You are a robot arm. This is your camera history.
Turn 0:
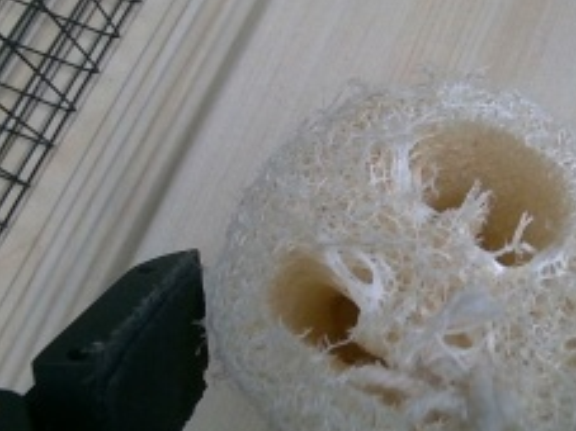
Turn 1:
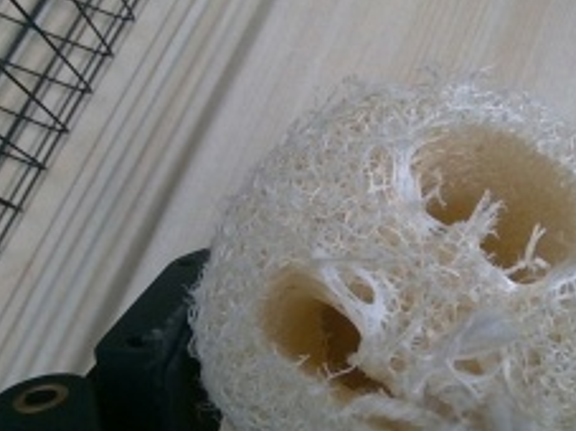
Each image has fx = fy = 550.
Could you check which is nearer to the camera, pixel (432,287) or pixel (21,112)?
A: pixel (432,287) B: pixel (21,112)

A

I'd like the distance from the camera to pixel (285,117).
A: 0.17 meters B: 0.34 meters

A

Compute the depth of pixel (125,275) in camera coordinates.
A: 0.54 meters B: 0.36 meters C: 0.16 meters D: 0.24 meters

C

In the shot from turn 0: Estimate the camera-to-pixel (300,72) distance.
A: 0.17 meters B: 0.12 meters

A

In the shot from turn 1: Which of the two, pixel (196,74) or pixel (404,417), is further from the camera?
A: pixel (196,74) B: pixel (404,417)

A

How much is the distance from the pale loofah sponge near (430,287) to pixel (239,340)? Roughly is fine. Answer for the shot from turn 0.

0.03 meters

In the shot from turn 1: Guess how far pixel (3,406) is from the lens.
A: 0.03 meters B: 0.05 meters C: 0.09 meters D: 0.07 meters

D

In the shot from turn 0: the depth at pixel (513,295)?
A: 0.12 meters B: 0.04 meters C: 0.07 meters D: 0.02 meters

C

